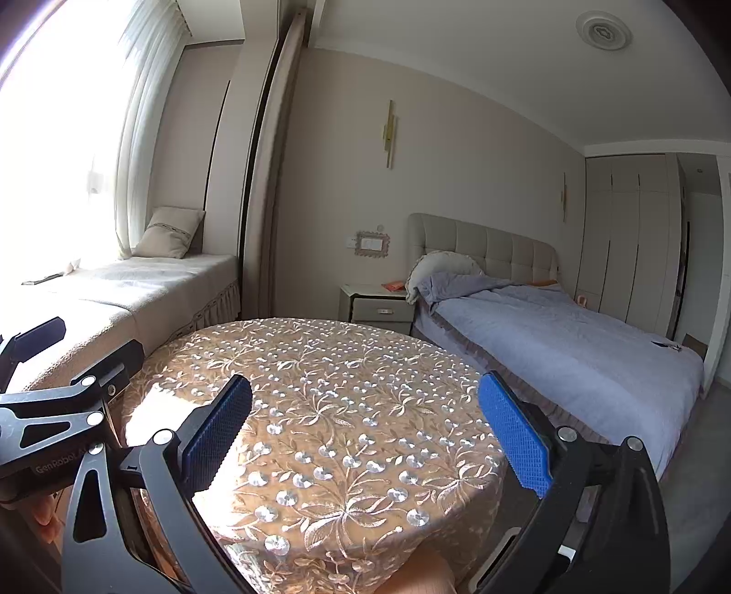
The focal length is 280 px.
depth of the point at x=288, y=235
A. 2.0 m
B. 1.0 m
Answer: A
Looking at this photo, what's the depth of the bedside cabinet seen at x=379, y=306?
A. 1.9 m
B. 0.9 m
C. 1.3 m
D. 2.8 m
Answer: A
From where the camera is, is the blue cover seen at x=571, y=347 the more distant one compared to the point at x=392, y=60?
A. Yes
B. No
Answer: B
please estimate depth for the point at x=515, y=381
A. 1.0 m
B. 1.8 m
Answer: A
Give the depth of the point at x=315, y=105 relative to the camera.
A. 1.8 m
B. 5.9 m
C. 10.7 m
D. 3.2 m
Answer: A
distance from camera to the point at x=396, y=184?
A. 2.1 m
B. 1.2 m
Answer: A
